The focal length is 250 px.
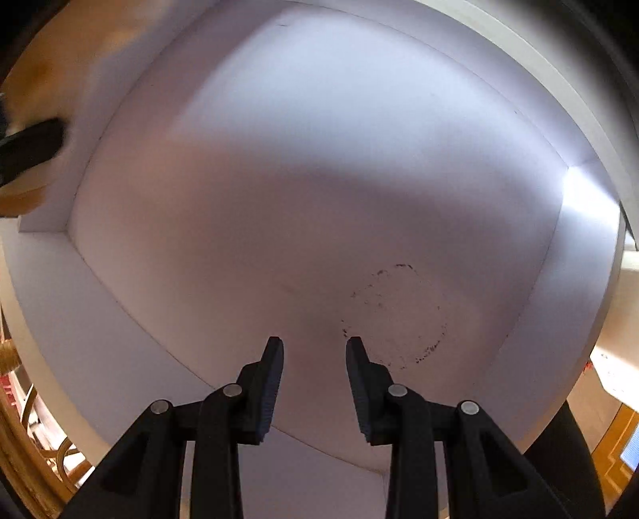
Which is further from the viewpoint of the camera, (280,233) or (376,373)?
(280,233)

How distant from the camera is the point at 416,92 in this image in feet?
0.42

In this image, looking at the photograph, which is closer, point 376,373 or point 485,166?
point 376,373

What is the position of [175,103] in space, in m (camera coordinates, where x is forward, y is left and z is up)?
(0.144, 0.120, 0.147)

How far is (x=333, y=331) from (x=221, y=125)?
0.17 m

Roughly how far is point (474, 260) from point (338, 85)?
0.15 metres

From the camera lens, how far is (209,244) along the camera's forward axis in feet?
0.51

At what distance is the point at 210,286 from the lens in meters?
0.16

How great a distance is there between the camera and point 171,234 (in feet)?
0.51

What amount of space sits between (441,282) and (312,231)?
0.09 meters

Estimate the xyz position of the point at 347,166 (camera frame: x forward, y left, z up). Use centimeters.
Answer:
(14.0, -1.9, 6.8)

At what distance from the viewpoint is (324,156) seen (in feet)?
0.46

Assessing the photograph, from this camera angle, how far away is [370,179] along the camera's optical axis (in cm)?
14.0

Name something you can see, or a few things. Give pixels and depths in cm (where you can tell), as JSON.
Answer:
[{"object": "faint ring-shaped stain", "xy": [395, 315]}, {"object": "white shelf", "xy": [320, 160], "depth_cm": 14.1}]

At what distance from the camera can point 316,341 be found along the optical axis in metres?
0.16

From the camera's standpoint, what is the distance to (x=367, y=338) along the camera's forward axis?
152 millimetres

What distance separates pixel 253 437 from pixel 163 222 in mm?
163
